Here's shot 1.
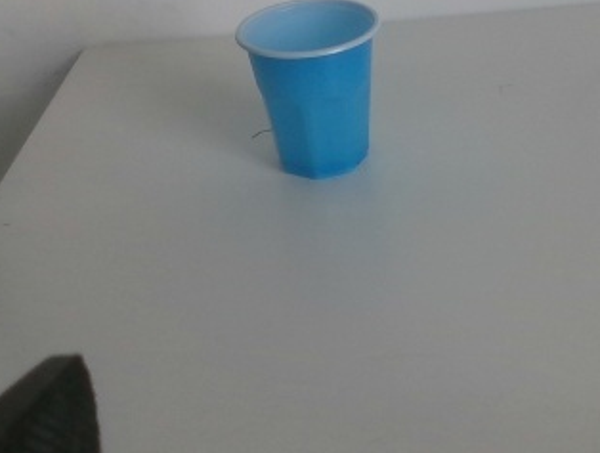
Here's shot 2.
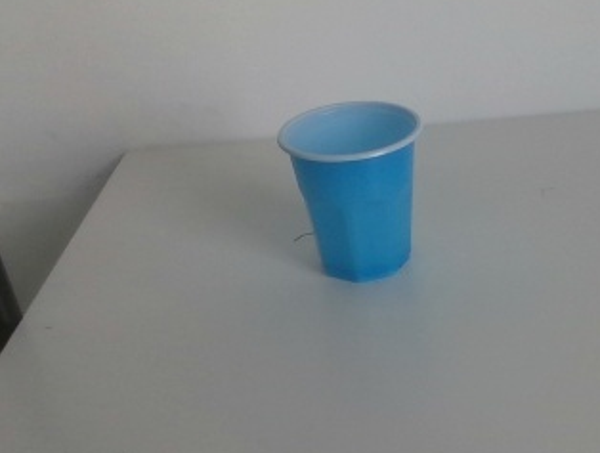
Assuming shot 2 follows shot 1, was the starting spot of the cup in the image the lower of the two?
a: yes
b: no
b
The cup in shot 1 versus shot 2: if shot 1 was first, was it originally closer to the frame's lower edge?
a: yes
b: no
b
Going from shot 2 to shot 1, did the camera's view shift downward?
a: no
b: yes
b
